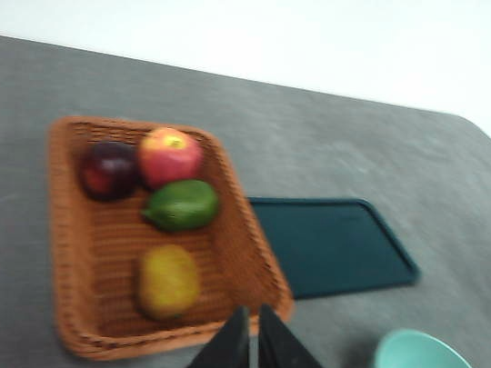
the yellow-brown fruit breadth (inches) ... 2.1
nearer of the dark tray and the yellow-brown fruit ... yellow-brown fruit
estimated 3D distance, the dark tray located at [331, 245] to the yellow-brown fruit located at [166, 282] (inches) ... 10.4
